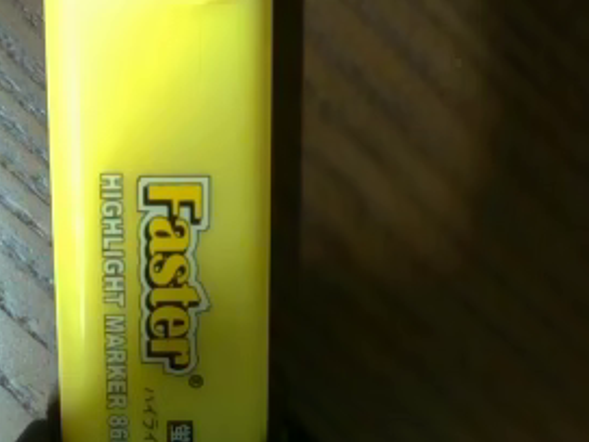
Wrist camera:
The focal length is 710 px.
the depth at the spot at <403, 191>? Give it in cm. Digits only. 9.4
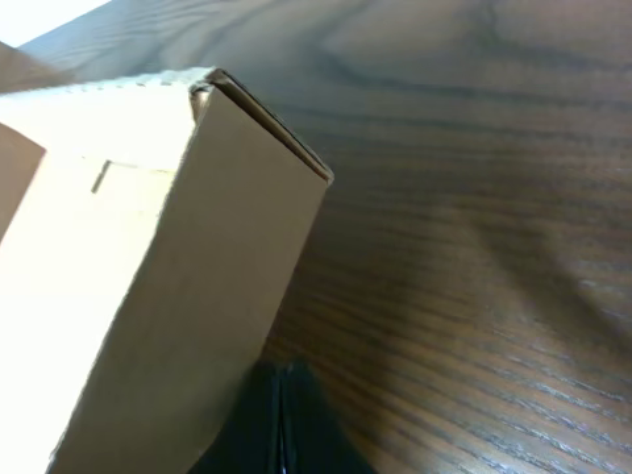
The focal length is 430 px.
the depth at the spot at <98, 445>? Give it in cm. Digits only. 7.9
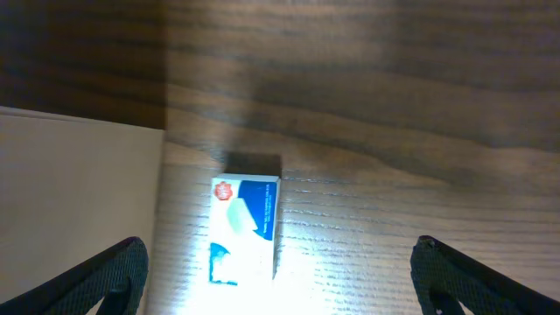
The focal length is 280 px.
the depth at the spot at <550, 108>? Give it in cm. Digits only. 12.7
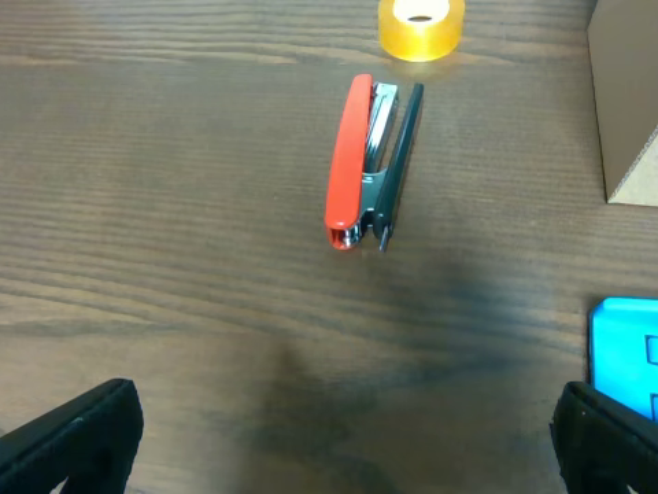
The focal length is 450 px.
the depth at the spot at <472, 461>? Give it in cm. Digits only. 16.1
